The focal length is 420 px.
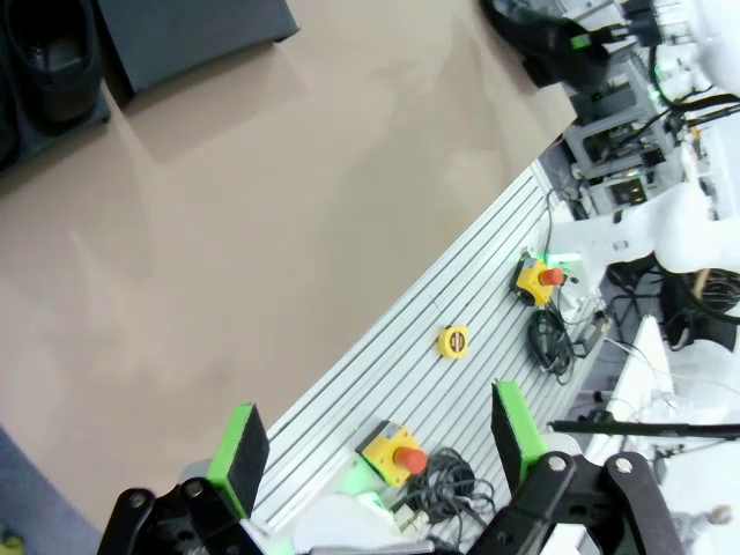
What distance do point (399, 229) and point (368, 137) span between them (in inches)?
5.24

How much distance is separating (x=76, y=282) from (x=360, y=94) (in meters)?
0.43

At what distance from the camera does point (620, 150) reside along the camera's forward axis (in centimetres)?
237.5

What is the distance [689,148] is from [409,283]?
9.064 ft

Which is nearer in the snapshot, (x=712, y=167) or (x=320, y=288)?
(x=320, y=288)

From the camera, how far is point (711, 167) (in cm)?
210.8

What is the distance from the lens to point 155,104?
0.39m

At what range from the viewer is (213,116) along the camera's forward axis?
1.406 ft

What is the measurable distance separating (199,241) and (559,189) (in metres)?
2.48

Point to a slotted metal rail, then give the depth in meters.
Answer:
[463,301], 0.799 meters

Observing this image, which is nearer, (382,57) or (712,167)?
(382,57)

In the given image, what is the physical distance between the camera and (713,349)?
2191 millimetres

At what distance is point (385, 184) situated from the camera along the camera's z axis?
55.2cm

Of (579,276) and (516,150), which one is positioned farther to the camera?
(579,276)

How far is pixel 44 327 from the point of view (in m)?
0.31

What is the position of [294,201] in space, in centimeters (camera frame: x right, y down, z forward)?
(-9.1, -9.5, 47.7)

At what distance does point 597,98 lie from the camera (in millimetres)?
2360

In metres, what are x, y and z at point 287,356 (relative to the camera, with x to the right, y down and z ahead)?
(-0.094, 0.080, 0.453)
